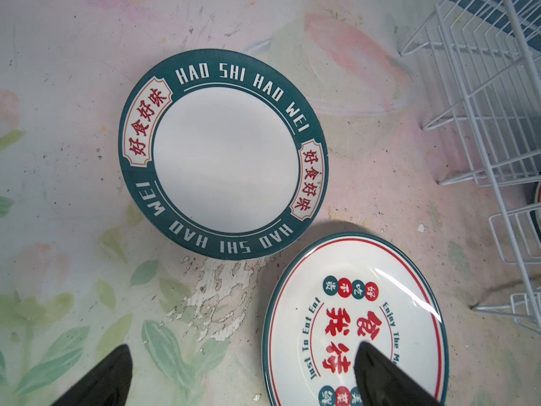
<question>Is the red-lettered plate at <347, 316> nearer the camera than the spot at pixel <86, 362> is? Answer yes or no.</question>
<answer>No.</answer>
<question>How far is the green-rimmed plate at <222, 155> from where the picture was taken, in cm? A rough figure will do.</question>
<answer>I'd say 21cm.</answer>
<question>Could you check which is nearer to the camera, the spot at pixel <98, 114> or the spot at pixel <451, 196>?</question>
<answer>The spot at pixel <98, 114> is in front.</answer>
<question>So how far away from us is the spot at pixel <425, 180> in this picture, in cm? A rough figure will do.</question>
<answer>Roughly 33cm from the viewpoint.</answer>
